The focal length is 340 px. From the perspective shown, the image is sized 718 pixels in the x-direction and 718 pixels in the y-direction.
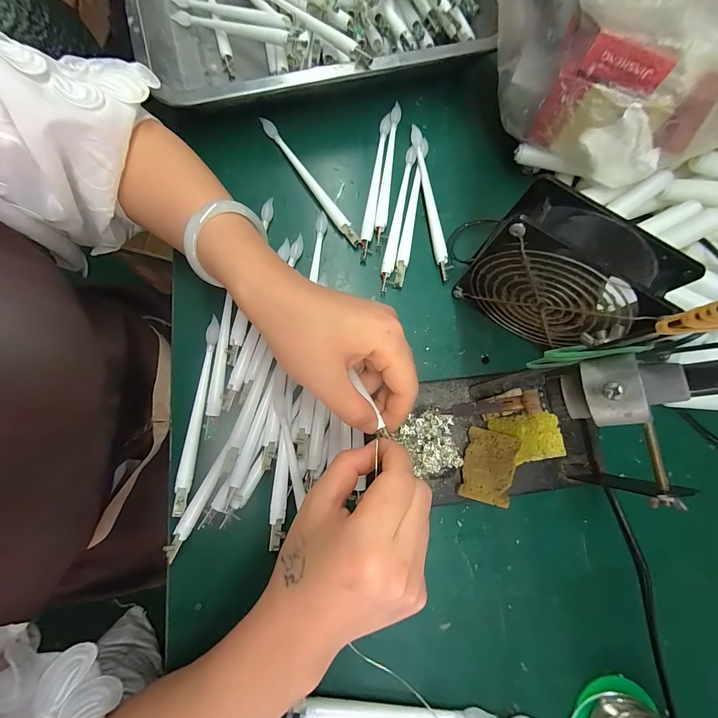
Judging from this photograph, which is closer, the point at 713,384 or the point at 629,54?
the point at 713,384

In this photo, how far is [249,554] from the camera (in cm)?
29.2

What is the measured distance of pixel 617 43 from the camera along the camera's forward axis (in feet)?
0.73

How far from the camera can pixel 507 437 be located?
0.898ft

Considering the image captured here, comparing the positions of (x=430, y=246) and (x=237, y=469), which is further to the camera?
(x=430, y=246)

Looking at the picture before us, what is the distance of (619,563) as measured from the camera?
0.28 meters

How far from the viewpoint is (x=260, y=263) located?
21.0 centimetres

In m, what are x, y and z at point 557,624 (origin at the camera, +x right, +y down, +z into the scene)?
(0.158, 0.211, 0.270)

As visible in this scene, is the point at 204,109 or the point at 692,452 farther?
the point at 204,109

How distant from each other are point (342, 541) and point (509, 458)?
0.550ft

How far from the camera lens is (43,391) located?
8.09 inches

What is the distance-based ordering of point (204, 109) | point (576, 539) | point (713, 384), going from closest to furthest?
point (713, 384) → point (576, 539) → point (204, 109)

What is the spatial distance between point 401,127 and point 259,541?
0.42 m

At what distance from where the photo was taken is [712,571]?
273 mm

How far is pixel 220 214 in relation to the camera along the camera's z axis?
224 mm

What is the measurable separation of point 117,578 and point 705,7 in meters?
0.69

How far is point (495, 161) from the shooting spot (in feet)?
1.12

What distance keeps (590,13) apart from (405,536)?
34.5cm

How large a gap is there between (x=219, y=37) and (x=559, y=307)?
15.83 inches

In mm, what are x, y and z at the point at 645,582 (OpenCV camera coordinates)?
(230, 179, 272)

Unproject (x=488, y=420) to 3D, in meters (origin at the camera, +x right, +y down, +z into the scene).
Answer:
(0.108, 0.051, 0.284)

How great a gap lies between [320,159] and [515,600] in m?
0.43

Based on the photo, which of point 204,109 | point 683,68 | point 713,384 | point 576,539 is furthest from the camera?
point 204,109
